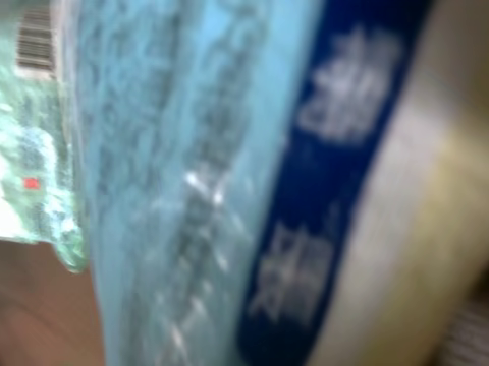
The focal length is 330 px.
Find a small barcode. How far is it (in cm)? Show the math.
Location: (35, 57)
Edge pixels: (17, 41), (52, 41)
Size in pixels = 52 - 17 = 35 px
Physical size: about 1.2 cm
Distance from the camera = focal length * physical size / size in pixels = 330 * 1.2 / 35 = 11.3 cm
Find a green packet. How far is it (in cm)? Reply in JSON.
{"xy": [12, 192], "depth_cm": 13.7}
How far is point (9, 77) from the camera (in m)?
0.119
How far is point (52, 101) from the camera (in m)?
0.125
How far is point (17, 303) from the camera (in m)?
0.261
